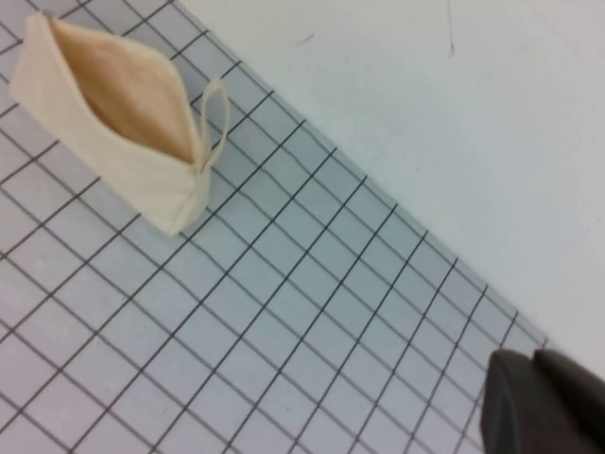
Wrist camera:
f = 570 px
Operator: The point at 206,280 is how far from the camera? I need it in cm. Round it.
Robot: 55 centimeters.
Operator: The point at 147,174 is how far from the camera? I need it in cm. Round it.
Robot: 48 centimeters.
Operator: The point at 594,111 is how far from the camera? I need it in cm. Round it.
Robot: 48 centimeters.
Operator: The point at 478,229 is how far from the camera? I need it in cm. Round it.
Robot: 65 centimeters.
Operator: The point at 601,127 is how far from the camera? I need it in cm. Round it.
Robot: 49 centimeters.
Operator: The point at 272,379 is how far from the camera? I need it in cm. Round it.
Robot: 55 centimeters.
